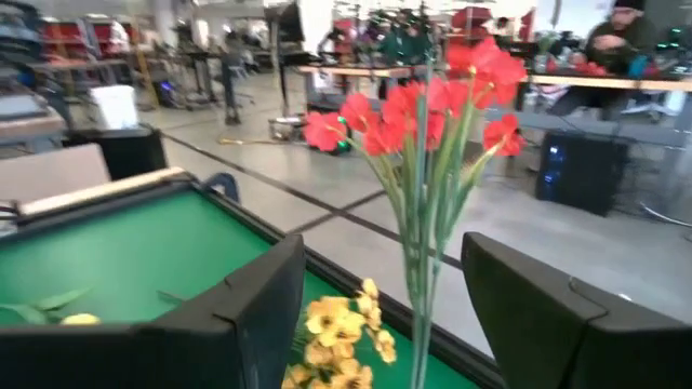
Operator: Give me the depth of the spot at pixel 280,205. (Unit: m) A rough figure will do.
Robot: 2.52 meters.
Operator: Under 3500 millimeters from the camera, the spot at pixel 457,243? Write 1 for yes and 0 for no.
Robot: 1
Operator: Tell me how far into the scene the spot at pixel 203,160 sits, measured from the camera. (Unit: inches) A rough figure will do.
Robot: 136 inches.
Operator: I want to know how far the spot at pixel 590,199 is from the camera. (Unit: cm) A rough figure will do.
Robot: 235 centimeters.
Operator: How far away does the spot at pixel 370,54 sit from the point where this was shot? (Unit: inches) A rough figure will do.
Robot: 138 inches.
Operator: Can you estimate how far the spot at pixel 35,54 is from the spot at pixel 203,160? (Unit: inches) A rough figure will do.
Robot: 129 inches.
